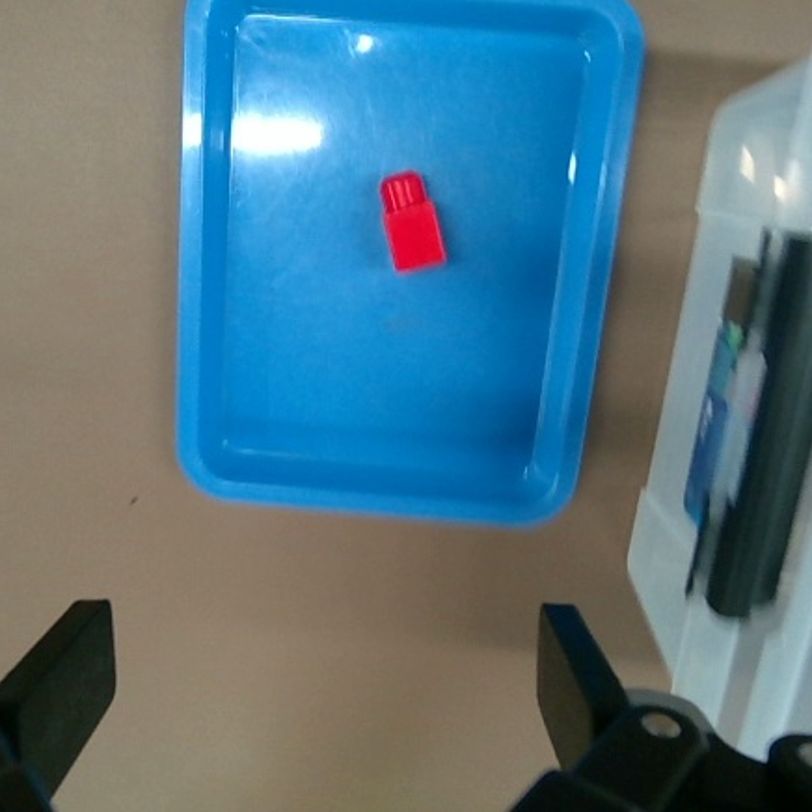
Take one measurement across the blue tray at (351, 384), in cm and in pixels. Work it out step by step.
Actual size ≈ 26.4 cm
Opposite edges: (181, 226), (610, 258)
Size in pixels = √((610 - 181)² + (258 - 226)²) = 430 px
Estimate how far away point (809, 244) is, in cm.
29.3
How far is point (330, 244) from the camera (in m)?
0.470
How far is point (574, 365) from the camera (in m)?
0.462
